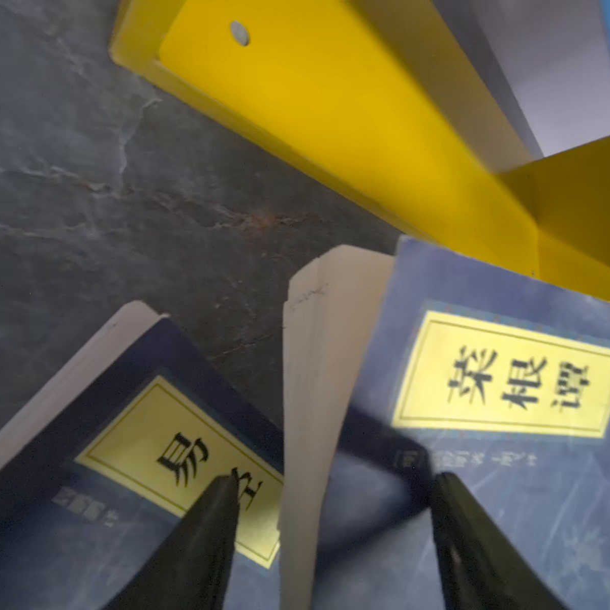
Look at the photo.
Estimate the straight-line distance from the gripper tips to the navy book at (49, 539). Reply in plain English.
From the fingertips, the distance to the navy book at (49, 539) comes to 3.1 inches.
